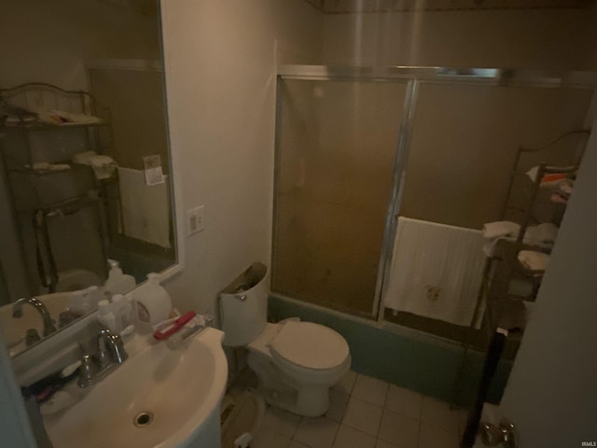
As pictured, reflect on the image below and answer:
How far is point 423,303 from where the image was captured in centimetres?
189

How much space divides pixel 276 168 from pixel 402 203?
2.53 ft

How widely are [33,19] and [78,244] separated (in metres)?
0.62

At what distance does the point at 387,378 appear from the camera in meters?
2.07

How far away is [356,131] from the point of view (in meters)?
2.12

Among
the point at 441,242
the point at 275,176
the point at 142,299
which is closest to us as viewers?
the point at 142,299

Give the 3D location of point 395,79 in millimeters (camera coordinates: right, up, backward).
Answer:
(484, 723, -1682)

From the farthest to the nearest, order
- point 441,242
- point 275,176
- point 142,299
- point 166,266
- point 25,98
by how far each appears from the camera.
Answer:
point 275,176, point 441,242, point 166,266, point 142,299, point 25,98

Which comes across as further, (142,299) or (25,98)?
(142,299)

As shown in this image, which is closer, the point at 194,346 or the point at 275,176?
the point at 194,346

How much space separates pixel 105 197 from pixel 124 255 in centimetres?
21

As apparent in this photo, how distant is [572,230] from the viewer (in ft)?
1.92

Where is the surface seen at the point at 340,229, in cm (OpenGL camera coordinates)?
(29, -4, -230)

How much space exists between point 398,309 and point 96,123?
172cm

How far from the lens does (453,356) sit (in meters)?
1.85

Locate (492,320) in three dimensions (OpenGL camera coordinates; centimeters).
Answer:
(91, -45, -157)

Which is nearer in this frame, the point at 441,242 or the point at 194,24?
the point at 194,24

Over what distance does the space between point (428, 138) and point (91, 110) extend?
166 centimetres

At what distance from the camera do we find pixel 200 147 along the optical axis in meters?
1.39

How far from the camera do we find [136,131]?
1169mm

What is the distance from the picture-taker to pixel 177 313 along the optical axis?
1.25 meters

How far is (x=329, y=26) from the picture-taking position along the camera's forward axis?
2.43 metres

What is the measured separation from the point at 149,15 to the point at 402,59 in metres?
1.77
